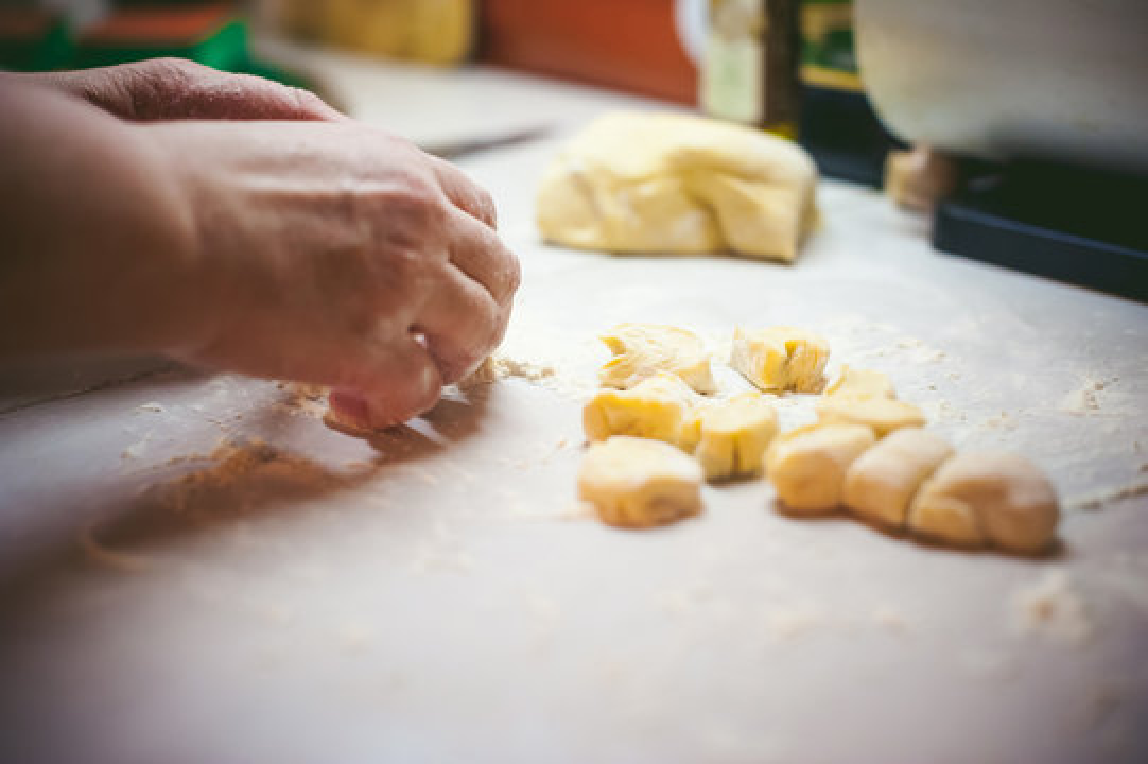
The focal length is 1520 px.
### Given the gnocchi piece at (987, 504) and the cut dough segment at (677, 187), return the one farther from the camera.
cut dough segment

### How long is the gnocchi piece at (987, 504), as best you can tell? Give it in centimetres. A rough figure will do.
5

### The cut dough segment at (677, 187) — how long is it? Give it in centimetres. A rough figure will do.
13

